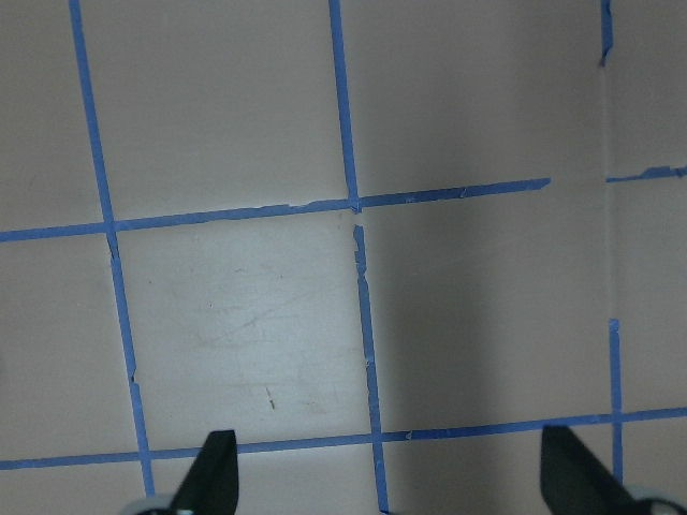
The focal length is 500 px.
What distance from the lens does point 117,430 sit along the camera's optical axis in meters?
0.51

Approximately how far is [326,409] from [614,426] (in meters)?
0.29

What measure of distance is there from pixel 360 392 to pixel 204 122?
0.30 meters

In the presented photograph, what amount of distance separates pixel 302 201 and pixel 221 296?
0.12 m

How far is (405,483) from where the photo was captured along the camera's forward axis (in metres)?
0.51

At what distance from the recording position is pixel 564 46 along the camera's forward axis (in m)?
0.45

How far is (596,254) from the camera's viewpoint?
0.48 meters

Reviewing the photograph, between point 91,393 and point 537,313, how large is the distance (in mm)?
456

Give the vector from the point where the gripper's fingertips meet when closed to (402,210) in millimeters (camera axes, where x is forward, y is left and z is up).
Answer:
(314, -40, 102)

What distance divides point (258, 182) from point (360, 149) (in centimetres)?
10.2

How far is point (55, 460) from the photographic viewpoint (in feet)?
1.71

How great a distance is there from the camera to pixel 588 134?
0.46 m

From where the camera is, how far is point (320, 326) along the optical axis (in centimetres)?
49.3

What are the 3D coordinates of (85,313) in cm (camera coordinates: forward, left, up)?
(49.7, 26.4, -5.7)

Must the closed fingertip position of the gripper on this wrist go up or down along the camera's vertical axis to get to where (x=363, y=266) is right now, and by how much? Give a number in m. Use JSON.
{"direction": "up", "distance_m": 0.049}

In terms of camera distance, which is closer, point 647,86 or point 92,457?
point 647,86

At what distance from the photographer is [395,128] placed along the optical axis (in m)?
0.46

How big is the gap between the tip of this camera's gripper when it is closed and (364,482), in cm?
39.5

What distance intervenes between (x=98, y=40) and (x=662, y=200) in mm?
550

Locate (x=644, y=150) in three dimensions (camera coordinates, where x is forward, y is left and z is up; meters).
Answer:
(0.462, -0.276, 0.099)

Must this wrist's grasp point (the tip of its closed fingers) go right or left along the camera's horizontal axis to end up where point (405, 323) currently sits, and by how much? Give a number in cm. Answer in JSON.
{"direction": "right", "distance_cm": 4.4}

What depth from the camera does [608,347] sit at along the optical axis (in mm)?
488

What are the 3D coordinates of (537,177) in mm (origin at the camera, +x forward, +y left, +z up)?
(467, -178, 74)
